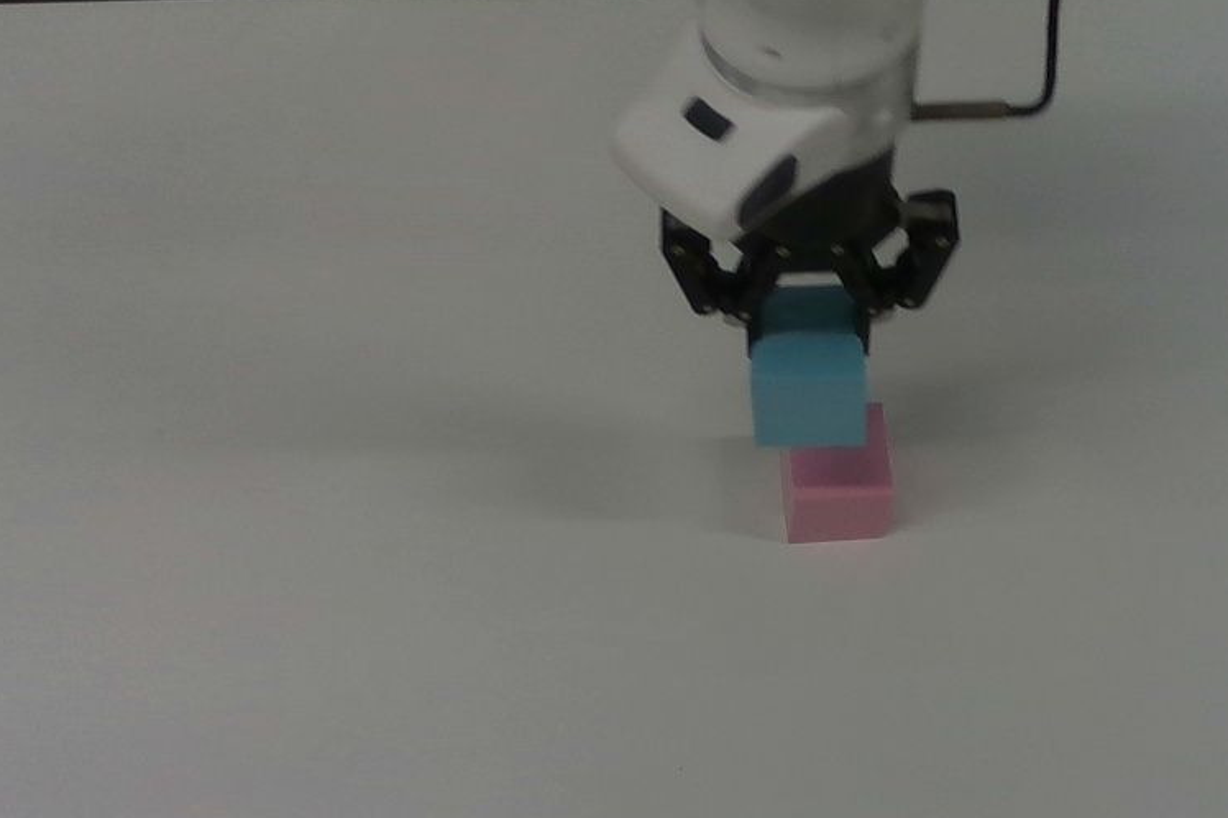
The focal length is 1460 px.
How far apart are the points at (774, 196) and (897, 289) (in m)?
0.161
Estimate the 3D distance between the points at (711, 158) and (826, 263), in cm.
14.7
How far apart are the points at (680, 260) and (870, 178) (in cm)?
11.2
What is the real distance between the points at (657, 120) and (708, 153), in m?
0.027
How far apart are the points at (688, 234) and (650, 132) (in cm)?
11.9
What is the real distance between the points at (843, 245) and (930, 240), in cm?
4.2
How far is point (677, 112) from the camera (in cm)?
56.6
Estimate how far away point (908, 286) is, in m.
0.707
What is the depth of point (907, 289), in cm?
71.1
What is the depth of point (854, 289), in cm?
70.2
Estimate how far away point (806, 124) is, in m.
0.552
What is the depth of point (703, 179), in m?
0.555
